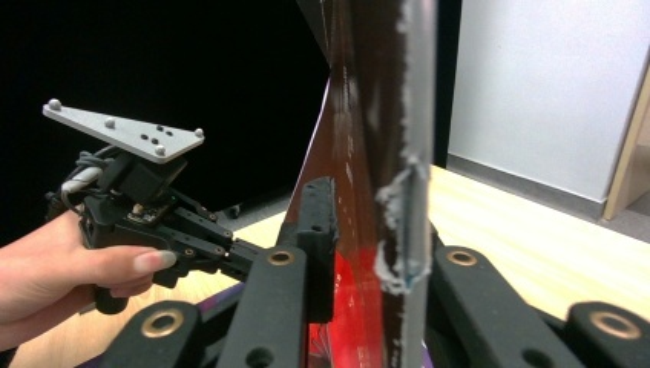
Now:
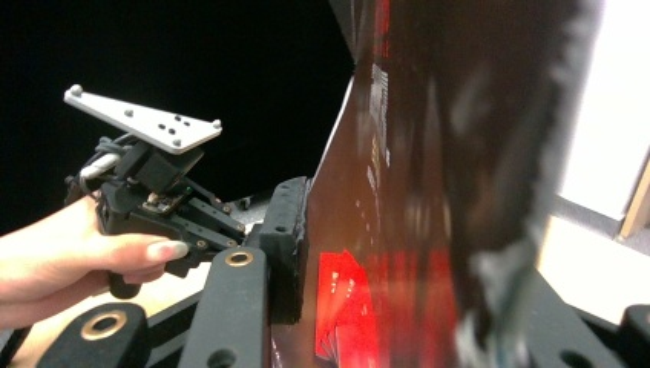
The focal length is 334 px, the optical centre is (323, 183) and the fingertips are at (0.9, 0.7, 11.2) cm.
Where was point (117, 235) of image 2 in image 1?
[102, 248]
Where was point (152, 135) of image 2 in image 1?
[135, 146]
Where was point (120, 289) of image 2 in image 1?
[107, 304]
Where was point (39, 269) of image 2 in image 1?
[21, 287]
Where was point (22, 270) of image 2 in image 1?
[4, 290]
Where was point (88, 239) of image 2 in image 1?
[72, 254]
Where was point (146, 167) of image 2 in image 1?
[129, 179]
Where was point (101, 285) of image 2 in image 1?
[87, 302]
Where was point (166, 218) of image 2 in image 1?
[152, 228]
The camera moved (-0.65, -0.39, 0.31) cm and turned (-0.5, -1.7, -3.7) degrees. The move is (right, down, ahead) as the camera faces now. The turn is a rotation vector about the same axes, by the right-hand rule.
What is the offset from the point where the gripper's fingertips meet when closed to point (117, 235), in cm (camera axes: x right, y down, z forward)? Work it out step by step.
In image 1: (102, 248)
Lens distortion: small
With the camera's turn undone = (102, 248) rotated by (0.5, 1.7, 3.7) degrees = (113, 230)
Disparity in y = 230 - 235 = -5 px, too small to triangulate
Estimated depth ≈ 22.1 cm
Right of the camera ≈ -13.8 cm
Down from the camera ≈ 3.5 cm
Offset = (right, down, depth) - fingertips = (-13.8, 3.5, 22.1) - (0.9, 0.7, 11.2) = (-14.7, 2.8, 10.9) cm
Between the fingers? no
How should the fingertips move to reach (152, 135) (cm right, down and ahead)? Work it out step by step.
In image 1: (135, 146)
Lens distortion: small
With the camera's turn undone = (135, 146) rotated by (0.5, 1.7, 3.7) degrees = (150, 132)
Disparity in y = 132 - 135 = -3 px, too small to triangulate
Estimated depth ≈ 21.5 cm
Right of the camera = (x - centre x) · depth / focal length = (152 - 323) · 21.5 / 334 = -11.0 cm
Down from the camera = (y - centre y) · depth / focal length = (135 - 183) · 21.5 / 334 = -3.1 cm
Offset = (right, down, depth) - fingertips = (-11.0, -3.1, 21.5) - (0.9, 0.7, 11.2) = (-11.9, -3.8, 10.3) cm
Between the fingers? no
